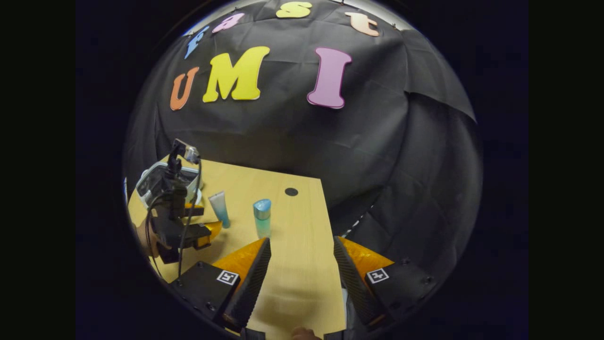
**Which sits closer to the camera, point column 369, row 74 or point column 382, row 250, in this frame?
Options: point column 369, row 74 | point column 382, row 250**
point column 369, row 74

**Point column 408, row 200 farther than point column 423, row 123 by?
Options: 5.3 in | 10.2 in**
5.3 in

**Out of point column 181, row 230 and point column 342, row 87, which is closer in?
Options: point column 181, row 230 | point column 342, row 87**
point column 181, row 230

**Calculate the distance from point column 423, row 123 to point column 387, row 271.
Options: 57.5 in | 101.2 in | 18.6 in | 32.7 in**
32.7 in

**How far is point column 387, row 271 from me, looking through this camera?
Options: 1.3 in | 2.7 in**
2.7 in

